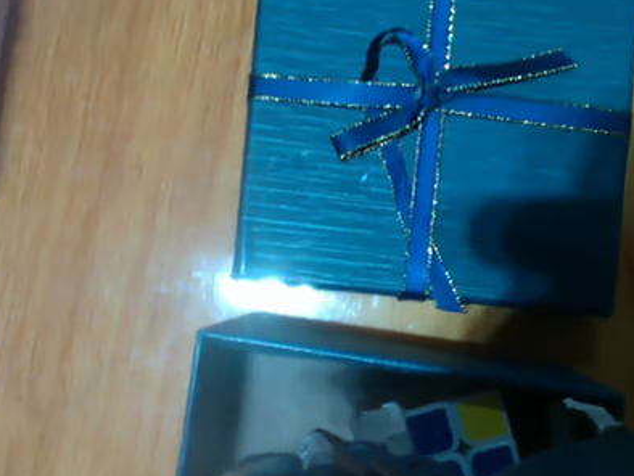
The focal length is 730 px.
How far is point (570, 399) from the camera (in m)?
0.241
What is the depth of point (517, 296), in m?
0.286
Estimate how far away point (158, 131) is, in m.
0.322
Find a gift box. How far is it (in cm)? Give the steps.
Position in the image: (464, 209)
Endpoints: (250, 115), (627, 145)
Span in the image = √((627 − 250)² + (145 − 115)²) = 378 px
Physical span ≈ 14.8 cm
Distance = focal length × physical span ÷ span in the image = 730 × 14.8 ÷ 378 = 28.6 cm
